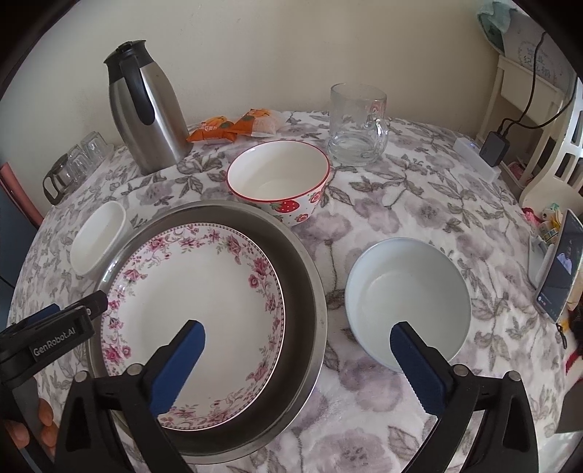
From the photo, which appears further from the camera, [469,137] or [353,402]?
[469,137]

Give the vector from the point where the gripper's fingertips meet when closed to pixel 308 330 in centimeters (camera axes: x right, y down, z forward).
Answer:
(0.8, 1.3, 1.4)

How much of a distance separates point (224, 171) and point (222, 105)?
0.937ft

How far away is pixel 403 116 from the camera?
1.449 ft

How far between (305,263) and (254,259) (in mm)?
43

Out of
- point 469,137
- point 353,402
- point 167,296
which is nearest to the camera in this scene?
point 353,402

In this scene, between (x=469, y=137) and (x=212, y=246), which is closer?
(x=212, y=246)

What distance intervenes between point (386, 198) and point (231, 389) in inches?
11.00

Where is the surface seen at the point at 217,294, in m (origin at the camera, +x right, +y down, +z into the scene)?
(-0.071, 0.035, 0.193)

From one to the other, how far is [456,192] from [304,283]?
0.999 feet

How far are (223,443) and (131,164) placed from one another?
0.567m

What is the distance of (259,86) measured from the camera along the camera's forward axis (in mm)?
412

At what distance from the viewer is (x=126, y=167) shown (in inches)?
15.45

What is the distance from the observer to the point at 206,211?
20.7cm

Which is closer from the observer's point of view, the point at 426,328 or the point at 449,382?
the point at 449,382

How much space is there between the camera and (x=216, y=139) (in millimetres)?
363

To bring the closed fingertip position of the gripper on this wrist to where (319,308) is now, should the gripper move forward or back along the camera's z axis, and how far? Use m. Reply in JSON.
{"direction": "forward", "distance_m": 0.019}

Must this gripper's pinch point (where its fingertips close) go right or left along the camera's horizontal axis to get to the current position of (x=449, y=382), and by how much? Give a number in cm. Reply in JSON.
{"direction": "right", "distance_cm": 5.3}

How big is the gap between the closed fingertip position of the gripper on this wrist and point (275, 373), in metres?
0.041

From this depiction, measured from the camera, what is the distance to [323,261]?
234 mm

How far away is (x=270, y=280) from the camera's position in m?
0.169

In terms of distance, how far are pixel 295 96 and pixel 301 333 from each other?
0.522 metres

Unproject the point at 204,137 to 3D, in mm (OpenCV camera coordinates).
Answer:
(-172, -225, 355)

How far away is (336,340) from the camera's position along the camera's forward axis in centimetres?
19.0

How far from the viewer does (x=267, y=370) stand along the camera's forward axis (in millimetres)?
132

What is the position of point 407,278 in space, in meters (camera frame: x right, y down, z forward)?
(0.104, 0.020, 0.190)

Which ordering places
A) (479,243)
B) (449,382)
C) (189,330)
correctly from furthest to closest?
(479,243), (189,330), (449,382)
